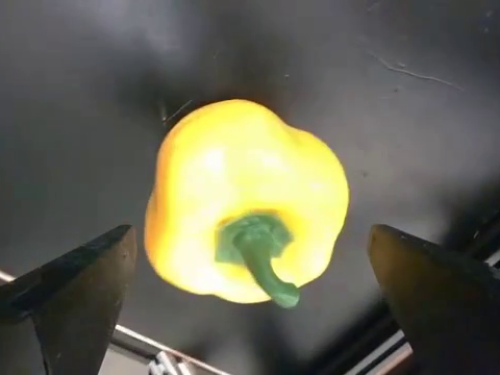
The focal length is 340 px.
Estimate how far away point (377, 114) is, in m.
0.174
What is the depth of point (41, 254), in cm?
21.5
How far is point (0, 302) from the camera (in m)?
0.060
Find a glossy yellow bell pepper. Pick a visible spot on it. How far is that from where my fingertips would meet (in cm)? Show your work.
Where the fingertips would meet: at (261, 242), depth ≈ 10.9 cm
Glossy yellow bell pepper: at (246, 198), depth ≈ 11.0 cm
Forward = object depth - fingertip depth = 11.0 - 10.9 = 0.1 cm
Right of the fingertips ≈ -0.5 cm
Down from the fingertips ≈ -1.4 cm
Distance = √(forward² + right² + down²) = √(0.1² + (-0.5)² + (-1.4)²) = 1.5 cm
